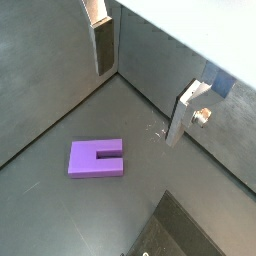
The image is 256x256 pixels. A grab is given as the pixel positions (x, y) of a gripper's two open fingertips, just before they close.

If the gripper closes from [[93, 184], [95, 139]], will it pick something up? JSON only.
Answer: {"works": true}

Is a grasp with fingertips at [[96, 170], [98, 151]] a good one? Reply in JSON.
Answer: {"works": false, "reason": "too_narrow"}

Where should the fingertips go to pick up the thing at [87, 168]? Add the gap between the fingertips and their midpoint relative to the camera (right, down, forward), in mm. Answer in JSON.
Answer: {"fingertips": [[95, 189], [98, 135]], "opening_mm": 89, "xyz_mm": [-55, 47, 310]}

